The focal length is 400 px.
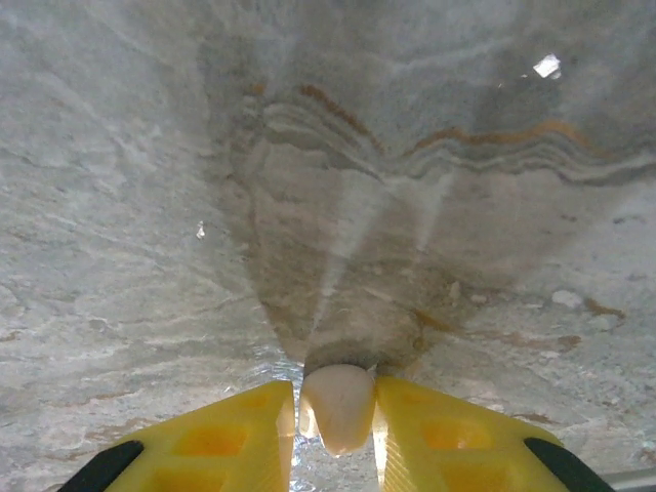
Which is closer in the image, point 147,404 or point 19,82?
point 19,82

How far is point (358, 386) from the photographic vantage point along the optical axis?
0.086 meters

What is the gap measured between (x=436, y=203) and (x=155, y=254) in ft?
0.160

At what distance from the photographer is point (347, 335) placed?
8.3 centimetres

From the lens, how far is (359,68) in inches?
1.94

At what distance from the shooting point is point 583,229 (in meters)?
0.063

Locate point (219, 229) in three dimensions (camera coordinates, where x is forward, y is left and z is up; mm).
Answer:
(67, 18, 3)

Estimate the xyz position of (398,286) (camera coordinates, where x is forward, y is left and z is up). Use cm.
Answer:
(7.3, -1.3, -0.7)

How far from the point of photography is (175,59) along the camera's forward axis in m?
0.050

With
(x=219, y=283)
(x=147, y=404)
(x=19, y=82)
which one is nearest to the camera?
(x=19, y=82)

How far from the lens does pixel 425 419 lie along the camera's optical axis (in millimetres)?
71

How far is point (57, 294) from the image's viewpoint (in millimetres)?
79

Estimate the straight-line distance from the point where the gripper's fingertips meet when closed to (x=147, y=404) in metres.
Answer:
0.052

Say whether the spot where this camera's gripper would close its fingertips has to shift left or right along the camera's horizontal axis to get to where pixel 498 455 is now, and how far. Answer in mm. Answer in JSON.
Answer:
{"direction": "right", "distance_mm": 24}

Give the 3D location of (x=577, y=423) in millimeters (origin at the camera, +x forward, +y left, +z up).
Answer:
(103, -65, -46)

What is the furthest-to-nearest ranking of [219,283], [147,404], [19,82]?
1. [147,404]
2. [219,283]
3. [19,82]

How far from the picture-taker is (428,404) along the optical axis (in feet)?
0.248

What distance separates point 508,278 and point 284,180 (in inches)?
1.69

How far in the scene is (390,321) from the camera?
80 millimetres

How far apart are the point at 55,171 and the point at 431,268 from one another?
0.205 feet

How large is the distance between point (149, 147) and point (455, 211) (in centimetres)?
4.7

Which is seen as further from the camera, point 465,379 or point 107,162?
point 465,379

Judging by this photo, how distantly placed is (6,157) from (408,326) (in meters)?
0.074

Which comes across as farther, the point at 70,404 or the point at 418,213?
the point at 70,404

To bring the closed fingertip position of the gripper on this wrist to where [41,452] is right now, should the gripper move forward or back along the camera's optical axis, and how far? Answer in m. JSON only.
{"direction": "forward", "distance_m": 0.036}

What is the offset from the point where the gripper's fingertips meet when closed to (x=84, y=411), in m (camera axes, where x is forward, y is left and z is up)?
(0.017, 0.069, -0.011)

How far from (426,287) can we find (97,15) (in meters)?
0.063
